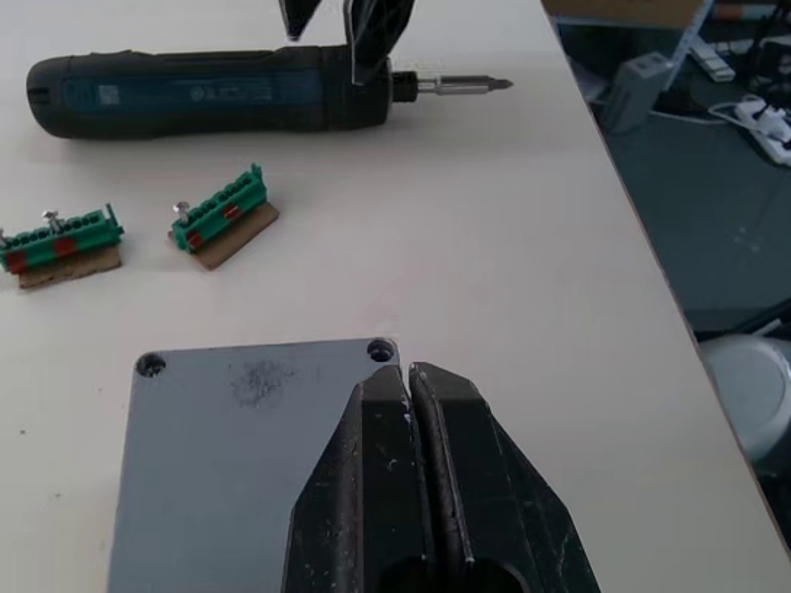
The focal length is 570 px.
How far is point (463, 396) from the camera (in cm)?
7.7
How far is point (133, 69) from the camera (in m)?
0.26
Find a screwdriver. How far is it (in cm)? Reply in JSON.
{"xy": [127, 95], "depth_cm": 25.7}
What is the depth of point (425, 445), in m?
0.07
